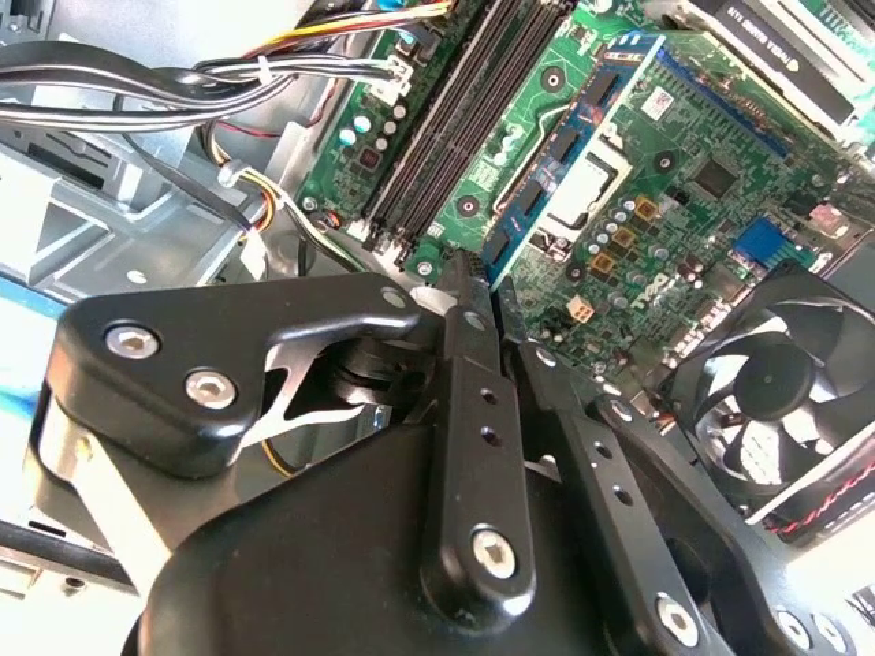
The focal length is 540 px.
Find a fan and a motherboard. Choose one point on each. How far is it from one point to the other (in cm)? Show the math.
Fan: pixel (779, 397), depth ≈ 22.8 cm
Motherboard: pixel (656, 205), depth ≈ 28.8 cm
Difference in the image plane ≈ 9.8 cm
Depth difference = 28.8 − 22.8 = 6.0 cm
Distance = √(difference in the image plane² + depth difference²) = √(9.8² + 6.0²) = 11.5 cm
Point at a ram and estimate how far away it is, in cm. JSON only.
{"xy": [499, 261], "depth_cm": 15.7}
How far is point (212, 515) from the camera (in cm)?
6.7
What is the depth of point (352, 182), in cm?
28.5
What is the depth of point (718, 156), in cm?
28.3
